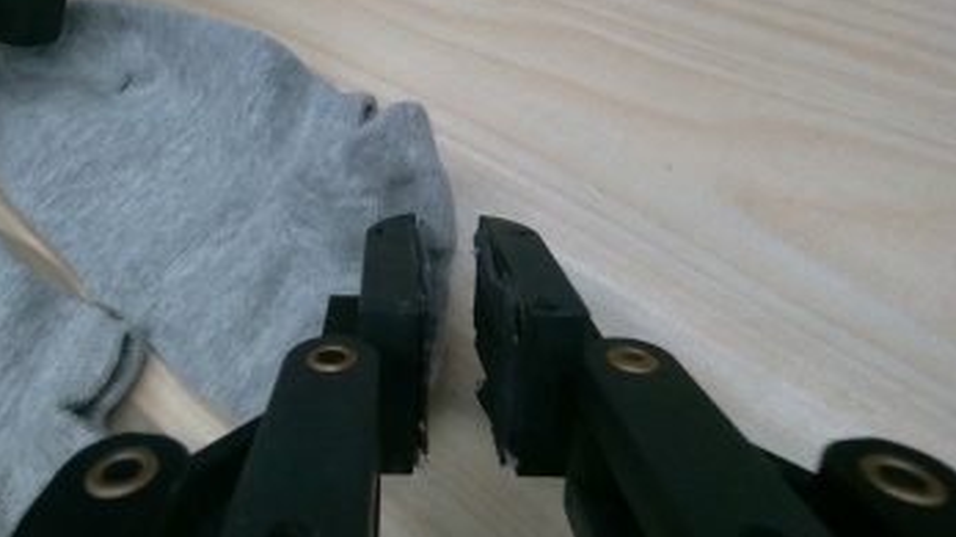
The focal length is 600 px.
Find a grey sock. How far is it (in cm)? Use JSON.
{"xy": [205, 174], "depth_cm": 15.2}
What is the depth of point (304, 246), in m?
0.132
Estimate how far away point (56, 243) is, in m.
0.152
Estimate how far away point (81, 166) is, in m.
0.163
